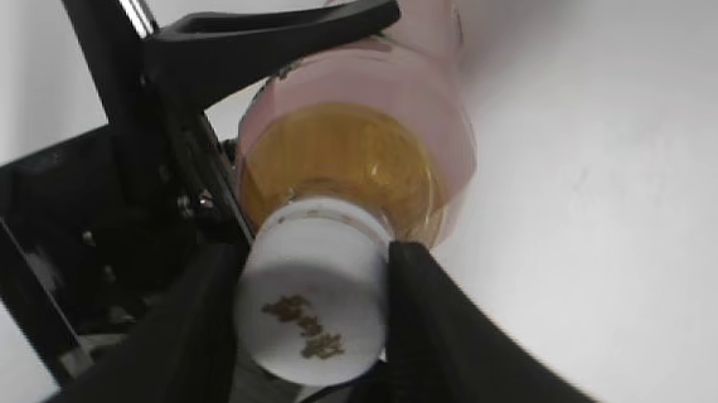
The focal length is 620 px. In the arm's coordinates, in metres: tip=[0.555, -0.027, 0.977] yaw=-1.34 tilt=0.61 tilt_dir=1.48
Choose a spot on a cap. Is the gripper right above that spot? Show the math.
Cap: at (310, 307)
Going straight down, the gripper lands at: (314, 290)
Gap right in the image ≈ 0.002 m
Gap up in the image ≈ -0.001 m
Image right, in the arm's axes = (cos(yaw), sin(yaw)) = (cos(-1.34), sin(-1.34)) = (0.229, -0.973)
Image up, in the arm's axes = (-sin(yaw), cos(yaw)) = (0.973, 0.229)
Move = gap right × image right + gap up × image up = 0.002 × (0.229, -0.973) + (-0.001) × (0.973, 0.229) = (-0.001, -0.002) m
Goal = tip + move = (0.555, -0.027) + (-0.001, -0.002) = (0.554, -0.029) m
Length of the move = √((-0.001)² + (-0.002)²) = 0.002 m
Lined up (within 0.02 m)? 0.002 < 0.02, so yes
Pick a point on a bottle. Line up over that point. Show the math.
Bottle: at (354, 164)
Going straight down, the gripper lands at: (314, 290)
Gap right in the image ≈ -0.009 m, after correcting for the viewing angle (in raw pixels, the point is right of the landing spot)
Gap up in the image ≈ 0.018 m
Image right, in the arm's axes = (cos(yaw), sin(yaw)) = (cos(-1.34), sin(-1.34)) = (0.229, -0.973)
Image up, in the arm's axes = (-sin(yaw), cos(yaw)) = (0.973, 0.229)
Move = gap right × image right + gap up × image up = -0.009 × (0.229, -0.973) + 0.018 × (0.973, 0.229) = (0.015, 0.013) m
Goal = tip + move = (0.555, -0.027) + (0.015, 0.013) = (0.570, -0.014) m
Length of the move = √(0.015² + 0.013²) = 0.01985 m
Lined up to begin with (within 0.02 m)? 0.01985 < 0.02, so yes
